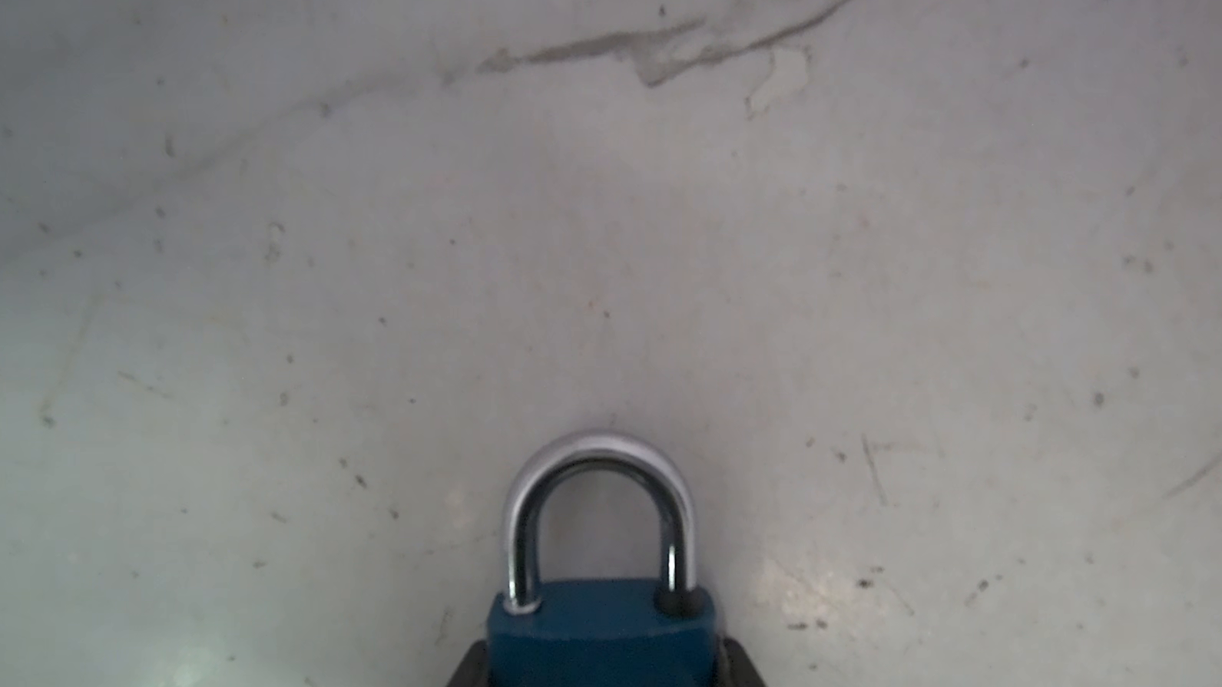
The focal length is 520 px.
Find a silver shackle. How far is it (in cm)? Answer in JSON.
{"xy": [582, 451], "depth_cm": 8.4}
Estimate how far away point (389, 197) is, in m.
0.08
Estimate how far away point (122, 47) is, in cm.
7.8
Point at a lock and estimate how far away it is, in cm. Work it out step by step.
Pixel: (597, 649)
Edges: (488, 626), (715, 626)
Size in the image = 715 - 488 = 227 px
Physical size ≈ 3.5 cm
Depth = focal length × physical size / size in the image = 520 × 3.5 / 227 = 8.0 cm
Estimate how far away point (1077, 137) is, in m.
0.08
